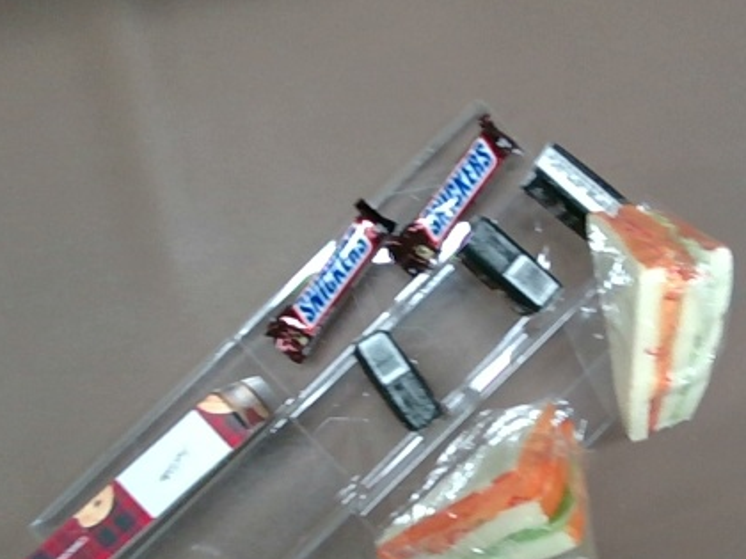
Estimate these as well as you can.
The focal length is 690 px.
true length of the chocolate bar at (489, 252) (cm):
6.7
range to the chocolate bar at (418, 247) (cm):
55.5
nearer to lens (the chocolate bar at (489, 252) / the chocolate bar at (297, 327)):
chocolate bar at (489, 252)
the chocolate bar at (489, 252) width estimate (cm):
3.1
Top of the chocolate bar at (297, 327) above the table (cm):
5.0
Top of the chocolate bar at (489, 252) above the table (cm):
14.3
